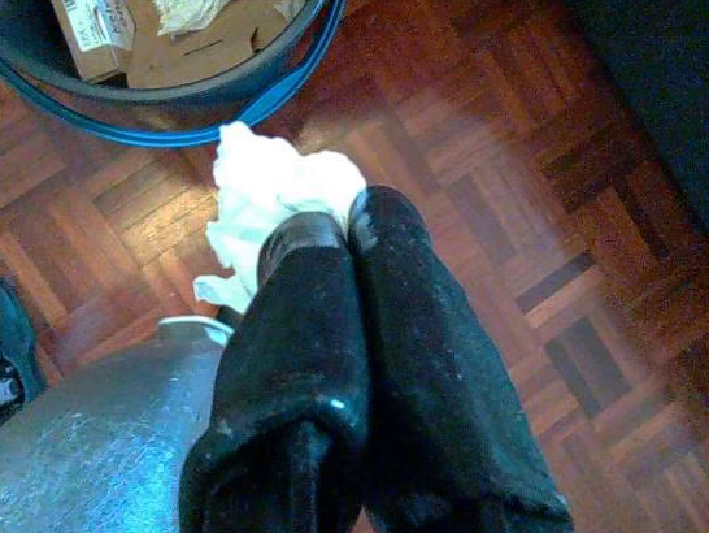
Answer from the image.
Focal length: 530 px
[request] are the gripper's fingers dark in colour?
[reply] yes, both of the gripper's fingers are black.
[request] From where this photo was taken, how far away is the parquet floor seen at column 504, row 212? (in millimeters) Format: JSON
[reply] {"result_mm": 694}
[request] Camera-to-surface at column 504, row 112 range? (in millimeters) Format: JSON
[reply] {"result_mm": 684}
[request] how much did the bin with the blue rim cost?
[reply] can't tell its price from a photo.
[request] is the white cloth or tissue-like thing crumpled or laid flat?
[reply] it's crumpled up.
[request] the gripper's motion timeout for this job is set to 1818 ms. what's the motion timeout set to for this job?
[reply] it's set to 1818 ms.
